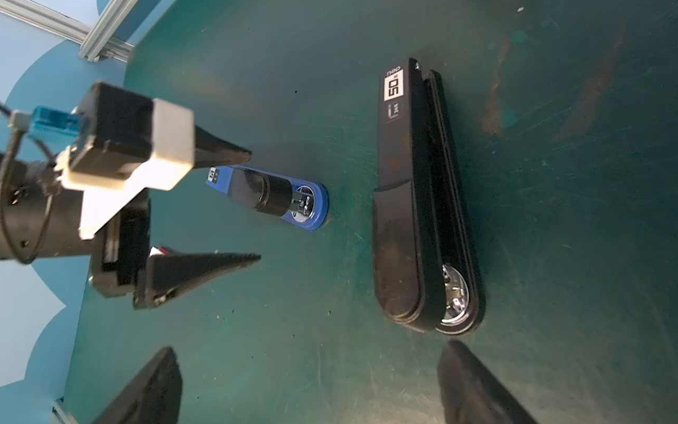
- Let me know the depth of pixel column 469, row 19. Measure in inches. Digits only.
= 8.9
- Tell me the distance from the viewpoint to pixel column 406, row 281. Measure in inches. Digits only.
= 6.8
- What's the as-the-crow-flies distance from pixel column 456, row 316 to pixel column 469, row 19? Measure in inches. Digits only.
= 6.7
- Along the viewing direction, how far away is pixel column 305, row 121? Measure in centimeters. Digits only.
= 31.8
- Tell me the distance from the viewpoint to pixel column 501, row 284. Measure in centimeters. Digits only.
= 20.0
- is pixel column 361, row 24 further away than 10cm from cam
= yes
